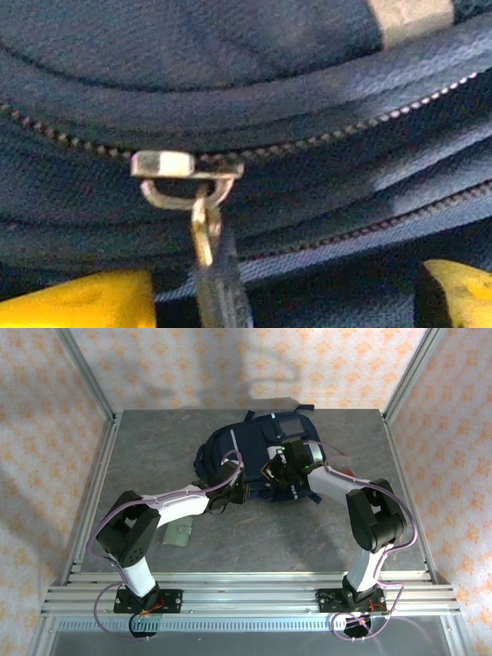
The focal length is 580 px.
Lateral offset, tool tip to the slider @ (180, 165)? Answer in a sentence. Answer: Laterally, the slider @ (180, 165) lies away from the gripper tips by 0.5 in left.
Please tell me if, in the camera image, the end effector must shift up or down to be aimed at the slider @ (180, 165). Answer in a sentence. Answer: In the wrist camera image, pointing straight at the slider @ (180, 165) requires the gripper to move up.
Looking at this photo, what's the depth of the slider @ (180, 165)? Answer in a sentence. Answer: In camera coordinates, the slider @ (180, 165) has a depth of 3.0 in.
